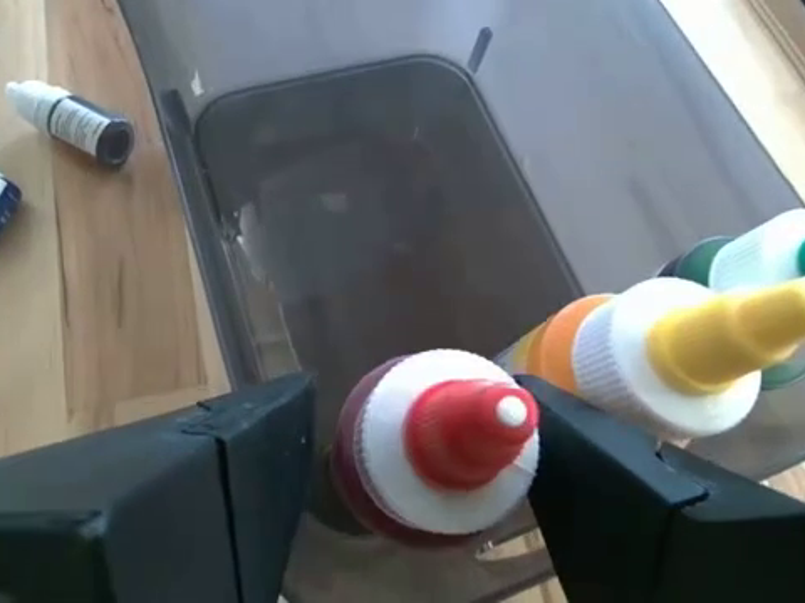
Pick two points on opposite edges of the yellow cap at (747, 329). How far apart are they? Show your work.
Actual span ≈ 1.2 cm
Opposite edges: (734, 294), (762, 367)
Apparent span = sqrt((762 - 734)^2 + (367 - 294)^2) = 78 px
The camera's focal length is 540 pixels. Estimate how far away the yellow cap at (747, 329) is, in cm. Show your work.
Depth = focal length * actual span / apparent span = 540 * 1.2 / 78 = 8.3 cm
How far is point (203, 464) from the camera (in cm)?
6.1
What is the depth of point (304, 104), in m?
0.22
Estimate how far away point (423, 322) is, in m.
0.19
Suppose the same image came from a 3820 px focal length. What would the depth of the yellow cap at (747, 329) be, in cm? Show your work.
Depth = focal length * actual span / apparent span = 3820 * 1.2 / 78 = 58.8 cm
